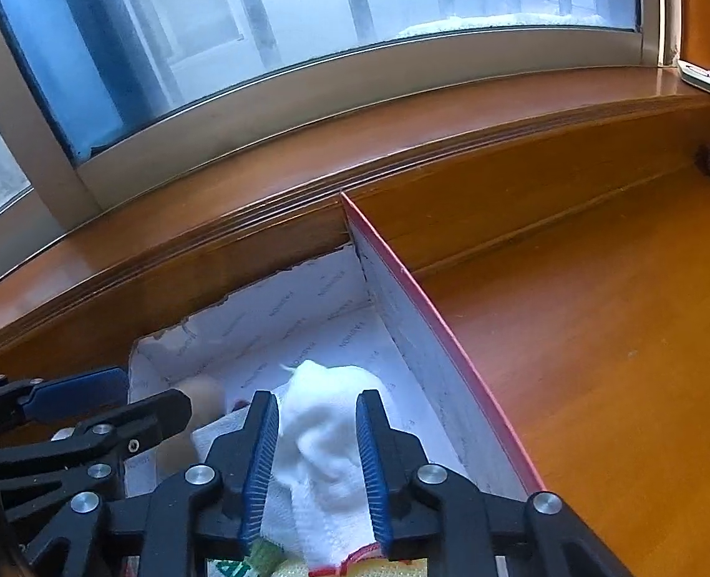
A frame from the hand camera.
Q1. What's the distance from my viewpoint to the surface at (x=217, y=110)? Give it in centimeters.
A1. Around 25.3 centimeters.

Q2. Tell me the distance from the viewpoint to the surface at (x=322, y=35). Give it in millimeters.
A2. Around 359 millimeters.

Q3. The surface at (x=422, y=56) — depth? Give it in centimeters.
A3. Around 27.3 centimeters.

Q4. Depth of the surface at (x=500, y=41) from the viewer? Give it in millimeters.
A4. Around 279 millimeters.

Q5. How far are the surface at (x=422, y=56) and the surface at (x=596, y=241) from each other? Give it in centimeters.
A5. Around 20.5 centimeters.

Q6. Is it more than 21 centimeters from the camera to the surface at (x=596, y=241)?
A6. Yes.

